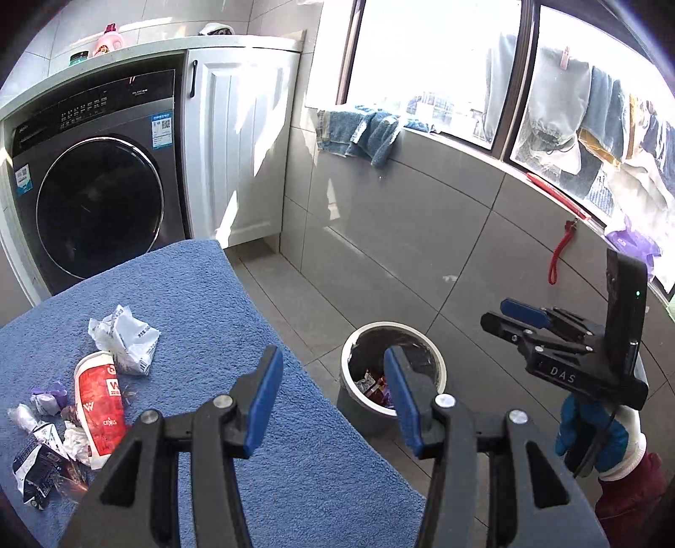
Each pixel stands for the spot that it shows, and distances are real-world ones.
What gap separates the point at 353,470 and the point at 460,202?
51.9 cm

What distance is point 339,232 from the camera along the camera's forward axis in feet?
2.768

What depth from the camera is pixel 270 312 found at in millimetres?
952

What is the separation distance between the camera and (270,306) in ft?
3.205

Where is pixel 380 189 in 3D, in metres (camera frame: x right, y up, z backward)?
(0.123, 0.250, -0.649)

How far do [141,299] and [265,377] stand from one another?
0.328m

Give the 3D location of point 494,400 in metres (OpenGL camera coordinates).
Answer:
(0.437, -0.317, -0.554)

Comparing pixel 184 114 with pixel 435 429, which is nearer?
pixel 435 429

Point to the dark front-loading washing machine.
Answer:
(97, 198)

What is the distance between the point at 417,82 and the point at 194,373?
0.876m

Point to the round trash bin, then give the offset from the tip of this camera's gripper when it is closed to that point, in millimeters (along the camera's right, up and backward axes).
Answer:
(371, 362), offset (101, -179, -547)

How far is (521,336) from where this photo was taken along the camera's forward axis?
0.528 ft

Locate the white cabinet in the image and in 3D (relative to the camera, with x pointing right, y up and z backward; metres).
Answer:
(241, 143), at (-0.326, 0.491, -0.771)

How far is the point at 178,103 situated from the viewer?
53.1cm

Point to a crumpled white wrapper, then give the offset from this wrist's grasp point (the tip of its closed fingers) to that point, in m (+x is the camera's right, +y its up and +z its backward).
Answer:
(127, 337), offset (-0.232, -0.026, -0.087)

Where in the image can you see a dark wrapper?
(36, 468)

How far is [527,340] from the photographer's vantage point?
6.09 inches

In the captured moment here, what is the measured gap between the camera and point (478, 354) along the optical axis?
1.868 ft

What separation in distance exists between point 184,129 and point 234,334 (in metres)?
0.716

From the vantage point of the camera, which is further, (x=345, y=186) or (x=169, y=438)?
(x=345, y=186)

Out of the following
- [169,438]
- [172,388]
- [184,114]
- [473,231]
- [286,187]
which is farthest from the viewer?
[286,187]

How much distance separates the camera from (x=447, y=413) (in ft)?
0.225
